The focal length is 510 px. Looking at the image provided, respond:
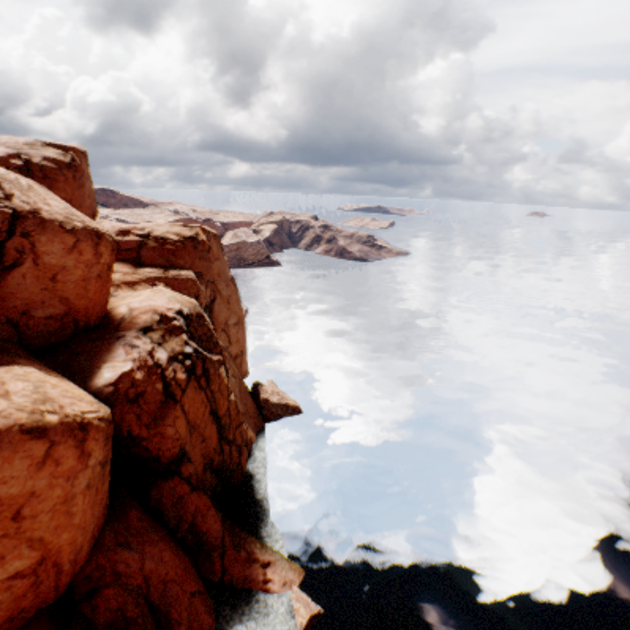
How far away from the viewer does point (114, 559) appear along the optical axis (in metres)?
27.9

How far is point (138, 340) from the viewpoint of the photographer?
3553 cm

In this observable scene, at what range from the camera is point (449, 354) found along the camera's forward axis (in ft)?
263

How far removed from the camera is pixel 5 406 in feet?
78.4

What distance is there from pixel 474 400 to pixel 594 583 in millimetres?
27554

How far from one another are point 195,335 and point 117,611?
19.3m

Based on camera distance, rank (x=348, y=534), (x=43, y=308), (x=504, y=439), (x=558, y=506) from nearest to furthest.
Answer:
(x=43, y=308)
(x=348, y=534)
(x=558, y=506)
(x=504, y=439)

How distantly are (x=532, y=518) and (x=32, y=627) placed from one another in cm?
3663

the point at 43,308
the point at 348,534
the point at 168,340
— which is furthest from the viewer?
the point at 348,534

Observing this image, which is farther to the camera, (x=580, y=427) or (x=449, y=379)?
(x=449, y=379)

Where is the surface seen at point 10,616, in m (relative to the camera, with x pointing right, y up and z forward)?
(-14.41, -13.96, 24.38)

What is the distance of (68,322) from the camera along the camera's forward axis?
35328mm

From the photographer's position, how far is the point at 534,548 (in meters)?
41.6

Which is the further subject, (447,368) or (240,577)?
(447,368)

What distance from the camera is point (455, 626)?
34.3m

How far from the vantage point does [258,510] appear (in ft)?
138

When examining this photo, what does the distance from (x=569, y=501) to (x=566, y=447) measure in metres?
9.86

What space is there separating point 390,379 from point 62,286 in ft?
150

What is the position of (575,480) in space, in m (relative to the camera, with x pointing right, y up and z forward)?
(23.15, -14.48, 50.61)

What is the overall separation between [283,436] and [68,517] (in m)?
29.2

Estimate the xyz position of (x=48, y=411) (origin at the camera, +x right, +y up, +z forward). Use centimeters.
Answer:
(-1366, -480, 2530)

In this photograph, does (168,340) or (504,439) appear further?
(504,439)

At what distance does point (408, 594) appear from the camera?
1425 inches
